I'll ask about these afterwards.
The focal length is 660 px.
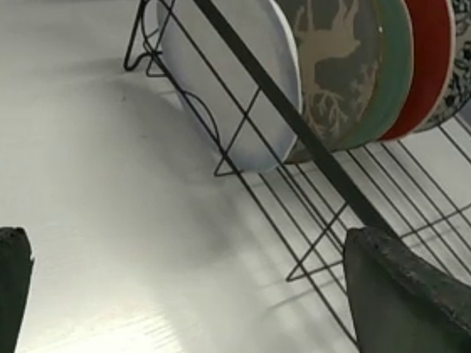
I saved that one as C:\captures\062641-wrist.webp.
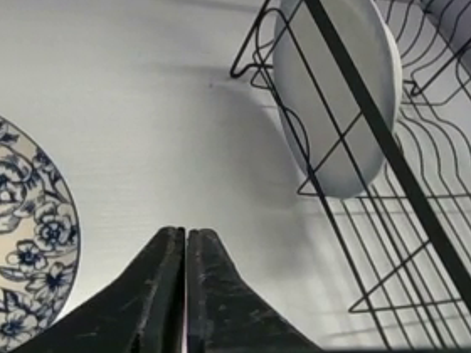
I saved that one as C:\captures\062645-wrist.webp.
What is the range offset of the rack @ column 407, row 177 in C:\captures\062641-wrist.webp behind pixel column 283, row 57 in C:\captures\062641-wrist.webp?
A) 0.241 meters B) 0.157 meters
A
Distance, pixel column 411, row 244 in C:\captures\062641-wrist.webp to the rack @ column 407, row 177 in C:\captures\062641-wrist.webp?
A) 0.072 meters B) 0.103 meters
B
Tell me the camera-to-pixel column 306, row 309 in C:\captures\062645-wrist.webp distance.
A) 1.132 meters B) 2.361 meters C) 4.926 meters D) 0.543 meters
D
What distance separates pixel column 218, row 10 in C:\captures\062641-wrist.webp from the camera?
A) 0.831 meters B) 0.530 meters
B
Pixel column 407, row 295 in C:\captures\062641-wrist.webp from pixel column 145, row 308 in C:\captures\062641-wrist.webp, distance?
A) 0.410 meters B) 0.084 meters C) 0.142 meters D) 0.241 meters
A
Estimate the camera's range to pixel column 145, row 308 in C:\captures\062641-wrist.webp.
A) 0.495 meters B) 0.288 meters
A
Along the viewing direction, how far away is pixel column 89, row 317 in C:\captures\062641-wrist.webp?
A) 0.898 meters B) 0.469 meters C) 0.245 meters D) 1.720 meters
B
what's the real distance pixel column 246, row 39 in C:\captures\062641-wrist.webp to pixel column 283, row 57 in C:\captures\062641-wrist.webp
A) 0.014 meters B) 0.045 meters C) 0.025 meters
B
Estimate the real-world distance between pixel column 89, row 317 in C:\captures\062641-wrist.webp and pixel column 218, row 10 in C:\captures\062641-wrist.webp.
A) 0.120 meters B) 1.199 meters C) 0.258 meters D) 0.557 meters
C
